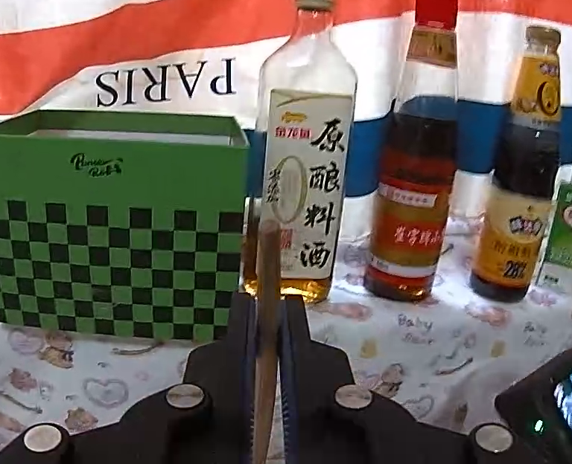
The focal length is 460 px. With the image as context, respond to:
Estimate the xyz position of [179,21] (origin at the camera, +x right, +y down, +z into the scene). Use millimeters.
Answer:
(-85, -169, 334)

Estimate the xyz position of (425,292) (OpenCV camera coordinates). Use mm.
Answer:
(118, 53, 375)

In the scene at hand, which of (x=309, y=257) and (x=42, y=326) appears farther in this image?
(x=309, y=257)

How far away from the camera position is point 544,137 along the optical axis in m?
0.333

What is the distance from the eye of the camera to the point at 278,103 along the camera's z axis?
0.302 m

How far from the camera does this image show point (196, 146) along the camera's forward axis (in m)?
0.248

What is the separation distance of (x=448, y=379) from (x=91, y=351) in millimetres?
298

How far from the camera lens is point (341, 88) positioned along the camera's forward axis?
1.000ft

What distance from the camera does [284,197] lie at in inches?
12.78

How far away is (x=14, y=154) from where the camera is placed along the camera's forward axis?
0.231 metres

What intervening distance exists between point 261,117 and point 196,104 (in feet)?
0.287

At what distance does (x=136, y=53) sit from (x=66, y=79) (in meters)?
0.062

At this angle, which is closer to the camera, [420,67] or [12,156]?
[12,156]

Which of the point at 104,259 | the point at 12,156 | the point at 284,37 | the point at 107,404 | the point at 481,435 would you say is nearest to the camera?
the point at 481,435

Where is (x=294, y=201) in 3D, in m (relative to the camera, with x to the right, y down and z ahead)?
(0.006, -0.021, 0.327)

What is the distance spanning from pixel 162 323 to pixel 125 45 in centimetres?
21.6

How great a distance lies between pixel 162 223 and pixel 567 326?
0.382m

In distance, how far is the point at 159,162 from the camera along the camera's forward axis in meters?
0.247

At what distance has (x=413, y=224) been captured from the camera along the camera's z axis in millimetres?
348

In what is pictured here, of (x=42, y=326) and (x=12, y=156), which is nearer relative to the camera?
(x=12, y=156)

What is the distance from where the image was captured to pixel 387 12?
1.038 feet

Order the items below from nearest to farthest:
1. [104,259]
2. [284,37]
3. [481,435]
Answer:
1. [481,435]
2. [104,259]
3. [284,37]
